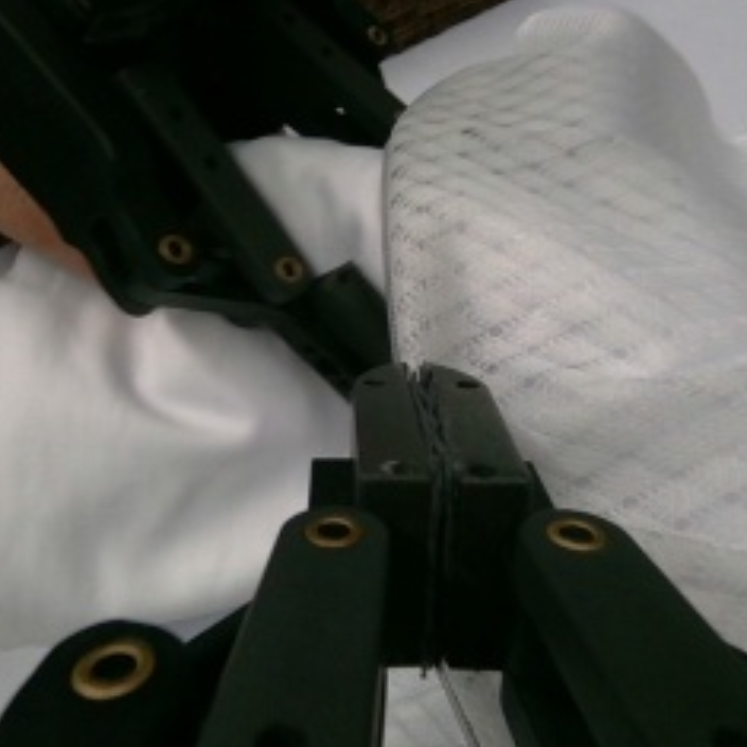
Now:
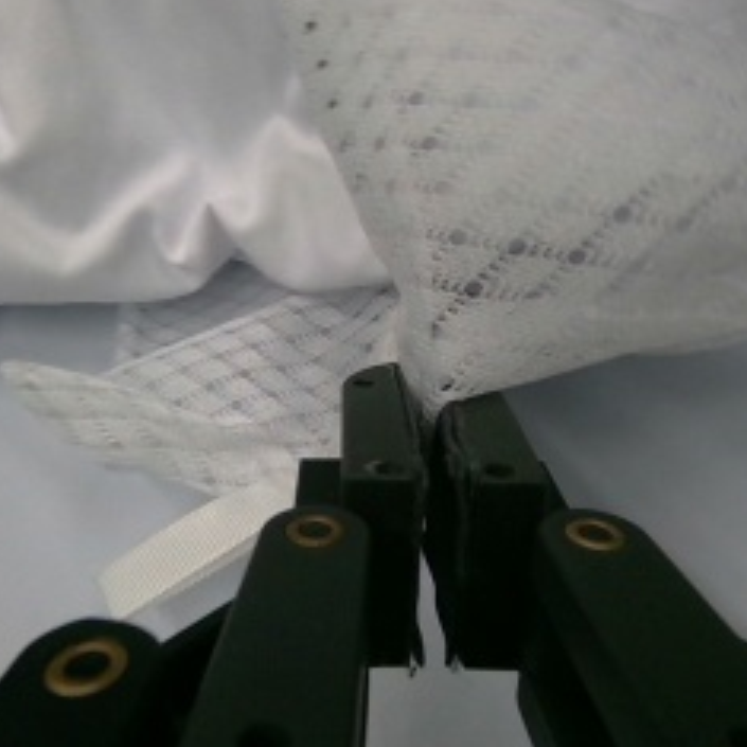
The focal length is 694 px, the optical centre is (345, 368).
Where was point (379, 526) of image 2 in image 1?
on the gripper
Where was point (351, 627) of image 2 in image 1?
on the gripper
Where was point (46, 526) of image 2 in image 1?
out of view
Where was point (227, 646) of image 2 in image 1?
on the gripper
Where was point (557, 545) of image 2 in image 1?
on the gripper
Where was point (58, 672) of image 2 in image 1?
on the gripper
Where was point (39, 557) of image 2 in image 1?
out of view
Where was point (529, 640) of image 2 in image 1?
on the gripper
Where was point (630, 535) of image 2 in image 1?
on the gripper
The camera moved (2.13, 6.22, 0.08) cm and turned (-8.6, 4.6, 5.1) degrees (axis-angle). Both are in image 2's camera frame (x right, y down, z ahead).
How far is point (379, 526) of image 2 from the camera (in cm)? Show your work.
Match in image 1: it moves with the camera, so can't triangulate
Estimated depth ≈ 7.5 cm
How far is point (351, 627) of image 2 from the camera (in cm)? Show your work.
Match in image 1: it moves with the camera, so can't triangulate
Estimated depth ≈ 5.6 cm
